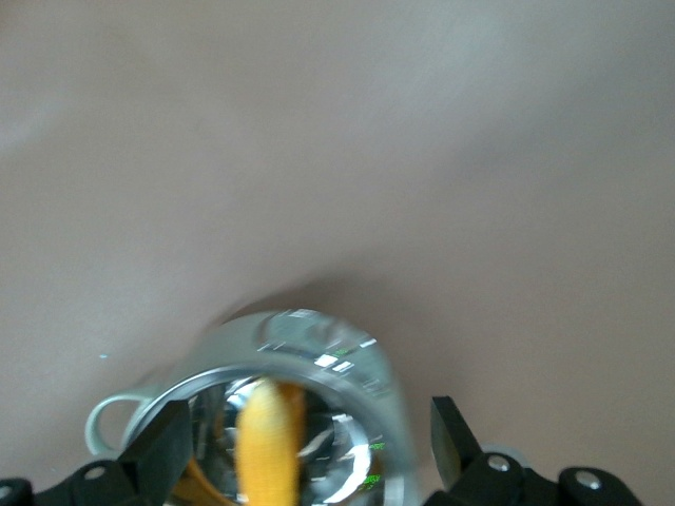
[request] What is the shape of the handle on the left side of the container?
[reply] The handle is a curved loop.
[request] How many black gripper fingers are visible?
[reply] Two gripper fingers.
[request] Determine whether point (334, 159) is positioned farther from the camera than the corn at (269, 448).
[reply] Yes
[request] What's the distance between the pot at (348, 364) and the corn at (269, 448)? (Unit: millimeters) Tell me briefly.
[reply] A string stretched from the pot at (348, 364) to the corn at (269, 448) would measure 85 mm.
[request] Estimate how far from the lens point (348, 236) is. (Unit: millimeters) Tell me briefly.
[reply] The distance between the lens and point (348, 236) is 405 mm.
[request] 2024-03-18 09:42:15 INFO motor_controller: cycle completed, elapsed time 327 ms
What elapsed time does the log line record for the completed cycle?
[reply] 327 ms
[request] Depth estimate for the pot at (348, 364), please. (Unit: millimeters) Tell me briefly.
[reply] The pot at (348, 364) appears at a camera distance of 313 mm.
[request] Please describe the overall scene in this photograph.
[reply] A pale, rounded container with a side handle and a shiny metallic interior stands on a plain beige surface, and a yellow object resembling an ear of corn is seen in its opening. Two black gripper fingers extend into view from the lower corners. The container is slightly blurred, and the rest of the surface appears empty.
